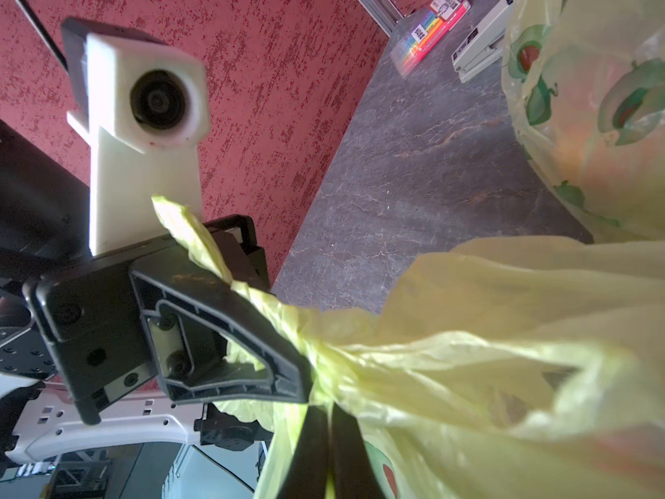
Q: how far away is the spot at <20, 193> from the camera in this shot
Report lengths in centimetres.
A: Around 13.3 centimetres.
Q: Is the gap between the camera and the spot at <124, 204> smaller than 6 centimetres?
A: No.
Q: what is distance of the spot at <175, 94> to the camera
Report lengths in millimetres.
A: Around 102 millimetres.
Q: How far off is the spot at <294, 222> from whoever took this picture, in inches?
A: Around 28.3 inches.
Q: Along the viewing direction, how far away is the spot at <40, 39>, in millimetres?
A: Around 416 millimetres.
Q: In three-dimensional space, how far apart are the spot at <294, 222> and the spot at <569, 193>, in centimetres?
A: Around 57.2 centimetres.
